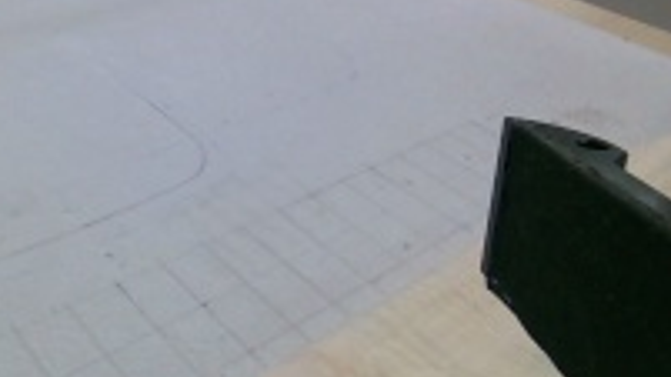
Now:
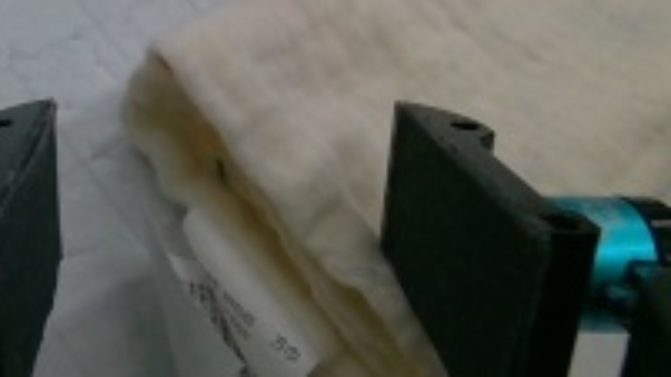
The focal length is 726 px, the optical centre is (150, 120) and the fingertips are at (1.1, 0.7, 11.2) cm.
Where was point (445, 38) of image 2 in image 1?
[425, 373]
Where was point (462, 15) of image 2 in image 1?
[435, 360]
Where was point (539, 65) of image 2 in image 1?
out of view
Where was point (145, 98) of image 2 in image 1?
out of view
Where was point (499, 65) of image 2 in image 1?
out of view
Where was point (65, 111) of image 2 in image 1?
out of view
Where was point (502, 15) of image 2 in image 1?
[461, 358]
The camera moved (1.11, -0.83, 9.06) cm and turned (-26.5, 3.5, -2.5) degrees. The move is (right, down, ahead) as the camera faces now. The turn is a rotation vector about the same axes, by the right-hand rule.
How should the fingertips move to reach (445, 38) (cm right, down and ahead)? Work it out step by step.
Match in image 1: (425, 373)
Lens distortion: small
Corrected for the turn = (425, 373) rotated by (26.5, -3.5, 2.5) degrees = (359, 36)
Disparity in x = 359 - 445 = -86 px
Pixels from centre = 359 - 150 = 209 px
Depth = (focal length * move right - pixels from centre * move ahead) / disparity = (726 * 1.11 - 209 * 9.06) / (-86) = (805.86 - 1893.54) / (-86) = -1087.68 / (-86) = 12.6 cm
Right of the camera = (x - centre x) * depth / focal length = (445 - 150) * 12.6 / 726 = 5.1 cm
Down from the camera = (y - centre y) * depth / focal length = (38 - 120) * 12.6 / 726 = -1.4 cm
From the fingertips = (right, down, depth) - fingertips = (5.1, -1.4, 12.6) - (1.1, 0.7, 11.2) = (4.0, -2.1, 1.4) cm
Between the fingers? no
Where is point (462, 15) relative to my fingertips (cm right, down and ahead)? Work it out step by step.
Match in image 1: (435, 360)
Lens distortion: small
Corrected for the turn = (435, 360) rotated by (26.5, -3.5, 2.5) degrees = (370, 24)
Disparity in x = 370 - 462 = -92 px
Pixels from centre = 370 - 150 = 220 px
Depth = (focal length * move right - pixels from centre * move ahead) / disparity = (726 * 1.11 - 220 * 9.06) / (-92) = (805.86 - 1993.2) / (-92) = -1187.34 / (-92) = 12.9 cm
Right of the camera = (x - centre x) * depth / focal length = (462 - 150) * 12.9 / 726 = 5.5 cm
Down from the camera = (y - centre y) * depth / focal length = (15 - 120) * 12.9 / 726 = -1.9 cm
From the fingertips = (right, down, depth) - fingertips = (5.5, -1.9, 12.9) - (1.1, 0.7, 11.2) = (4.4, -2.6, 1.7) cm
Between the fingers? no
